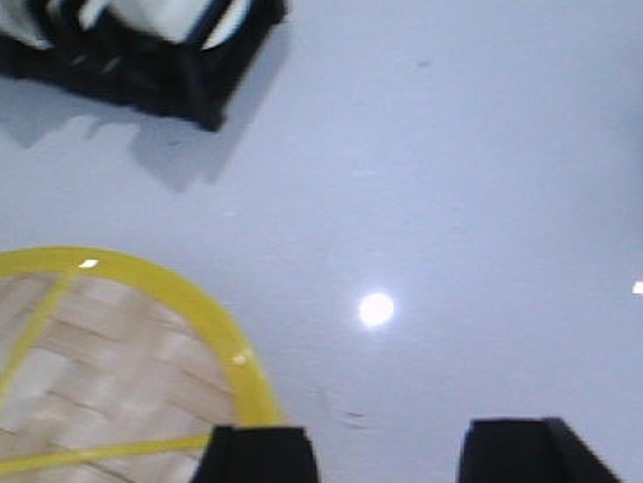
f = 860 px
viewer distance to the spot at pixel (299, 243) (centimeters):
54.2
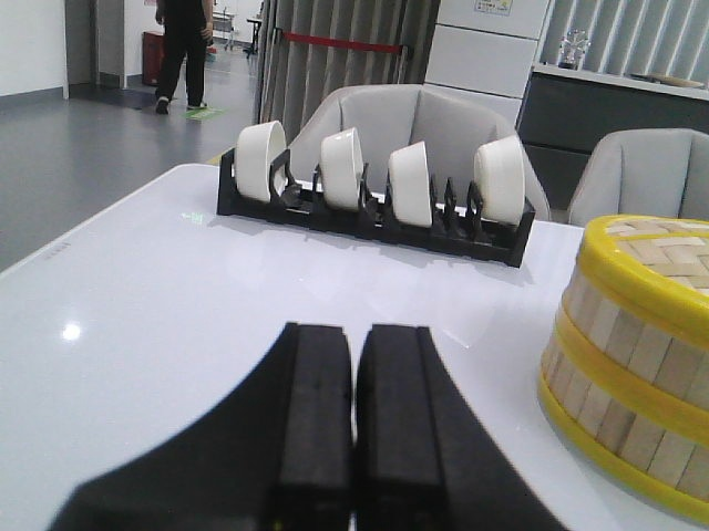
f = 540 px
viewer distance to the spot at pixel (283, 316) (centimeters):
50.6
